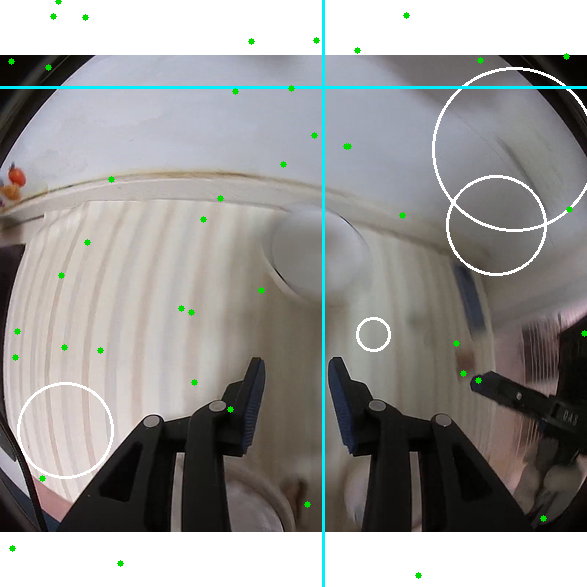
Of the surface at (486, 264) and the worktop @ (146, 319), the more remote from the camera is the surface at (486, 264).
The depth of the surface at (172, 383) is 20.6cm.
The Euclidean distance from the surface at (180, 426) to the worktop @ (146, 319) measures 17.9cm.
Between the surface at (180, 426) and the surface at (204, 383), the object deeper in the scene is the surface at (204, 383).
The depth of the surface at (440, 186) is 24.1cm.
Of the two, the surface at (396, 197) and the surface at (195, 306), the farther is the surface at (396, 197).
